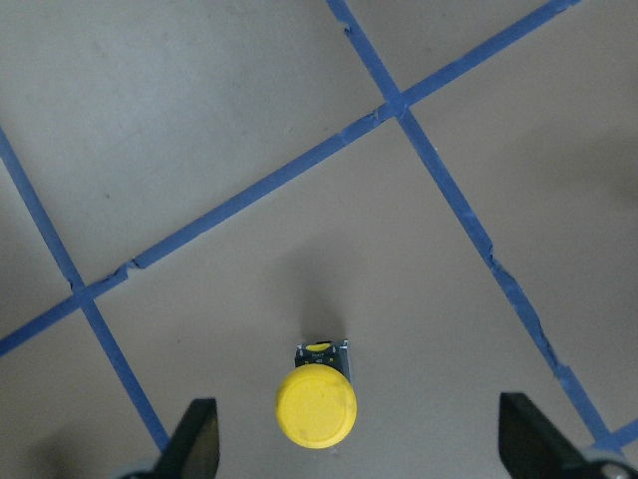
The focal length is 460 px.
Q: For this image, determine the depth of the surface at 117,125. Report lengths in millimetres. Answer in JSON.
A: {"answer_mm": 311}
Q: Estimate depth: the surface at 539,128. Report lengths in millimetres. Answer in JSON.
A: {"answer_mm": 279}
Q: depth from camera for the surface at 241,327
Report lengths in millimetres. Answer in JSON.
A: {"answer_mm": 298}
Q: From this vantage point, how far off is the surface at 326,321 in millimetres? Answer in JSON.
A: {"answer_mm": 292}
Q: I need to know if the surface at 448,445 is closer than 380 mm to the camera. Answer in JSON.
A: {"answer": true}
